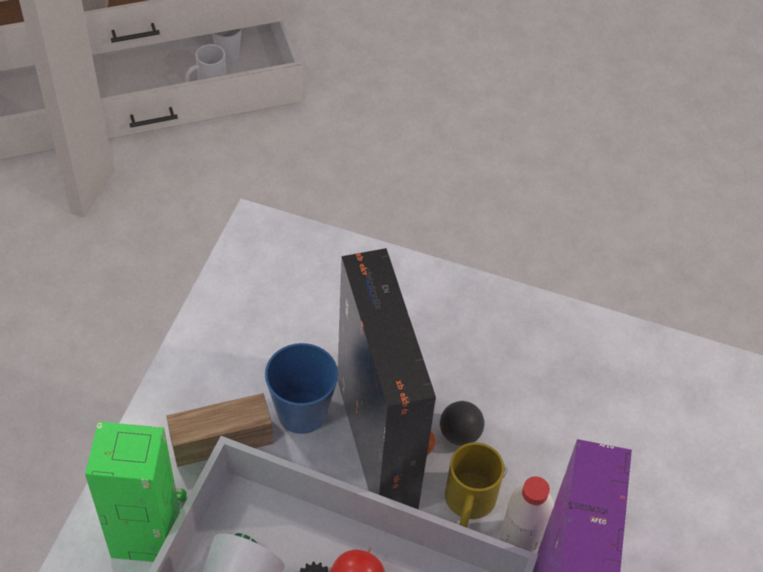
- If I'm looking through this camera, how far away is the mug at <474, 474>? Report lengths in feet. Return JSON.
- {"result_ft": 5.2}
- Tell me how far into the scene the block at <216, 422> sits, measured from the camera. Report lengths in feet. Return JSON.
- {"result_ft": 5.1}
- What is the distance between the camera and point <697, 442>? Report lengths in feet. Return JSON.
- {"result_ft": 5.4}
